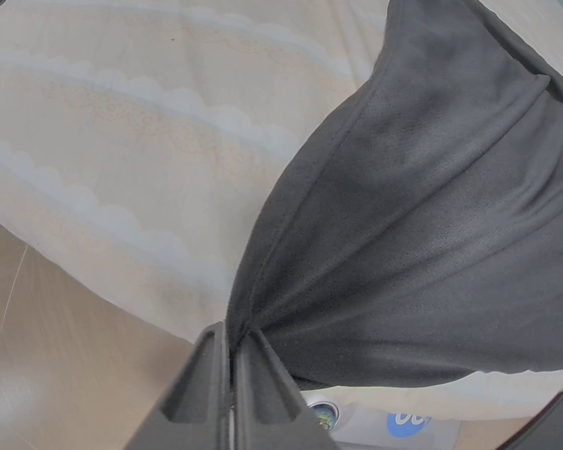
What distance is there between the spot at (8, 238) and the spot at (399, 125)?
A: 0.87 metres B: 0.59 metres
A
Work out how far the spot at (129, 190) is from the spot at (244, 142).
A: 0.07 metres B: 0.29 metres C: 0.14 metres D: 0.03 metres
A
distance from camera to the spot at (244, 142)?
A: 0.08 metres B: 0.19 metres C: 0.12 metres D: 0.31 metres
C
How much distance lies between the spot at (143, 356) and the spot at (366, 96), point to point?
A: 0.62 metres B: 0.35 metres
A
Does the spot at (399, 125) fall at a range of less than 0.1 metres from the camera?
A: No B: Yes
A
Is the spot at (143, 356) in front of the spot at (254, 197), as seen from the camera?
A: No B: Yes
A
